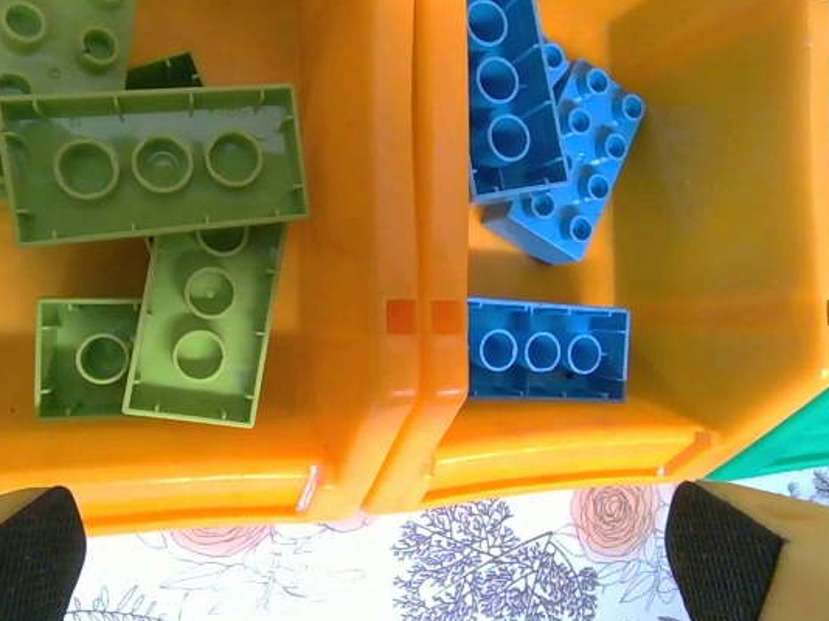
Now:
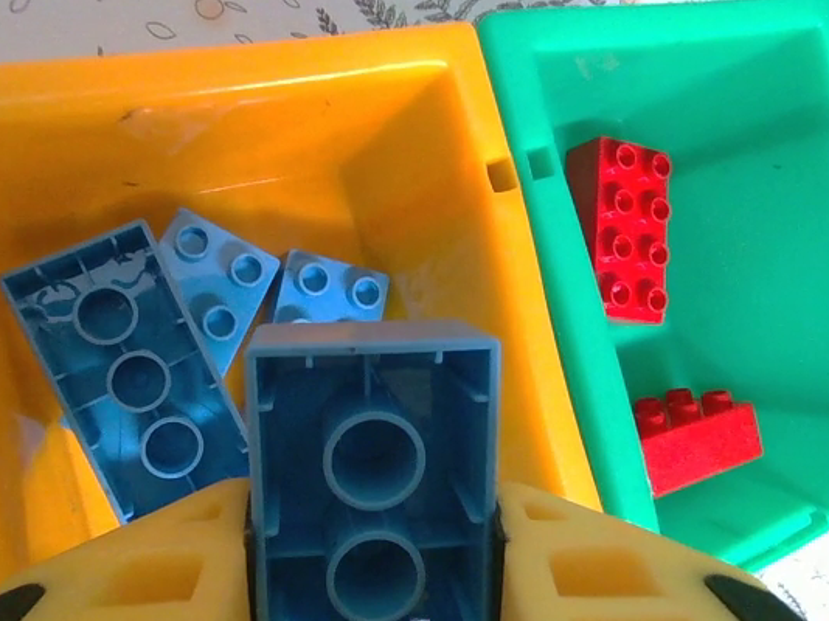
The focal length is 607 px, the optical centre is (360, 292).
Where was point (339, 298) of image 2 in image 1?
[608, 107]
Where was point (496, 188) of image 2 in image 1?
out of view
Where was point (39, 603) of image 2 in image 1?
on the gripper
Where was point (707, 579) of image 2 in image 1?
on the gripper
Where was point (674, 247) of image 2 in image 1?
out of view
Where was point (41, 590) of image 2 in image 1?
on the gripper
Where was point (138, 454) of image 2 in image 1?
[487, 133]
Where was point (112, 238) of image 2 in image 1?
out of view
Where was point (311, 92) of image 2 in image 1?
out of view
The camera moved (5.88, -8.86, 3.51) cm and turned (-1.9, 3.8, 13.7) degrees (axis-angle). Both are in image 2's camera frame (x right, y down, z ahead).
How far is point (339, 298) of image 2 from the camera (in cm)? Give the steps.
Match in image 1: (608, 107)
Lens distortion: small
With the camera's turn undone = (608, 107) rotated by (1.9, -3.8, -13.7) degrees = (513, 41)
Disparity in y = 41 - 298 = -257 px
Pixels from centre = 41 - 292 = -251 px
Depth = (focal length · move down - pixels from centre · move ahead) / disparity = (607 · (-8.86) - (-251) · 3.51) / (-257) = (-5378.02 - (-881.01)) / (-257) = -4497.01 / (-257) = 17.5 cm
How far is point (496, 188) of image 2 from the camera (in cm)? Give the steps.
Match in image 1: out of view, so can't triangulate
Depth ≈ 13.1 cm
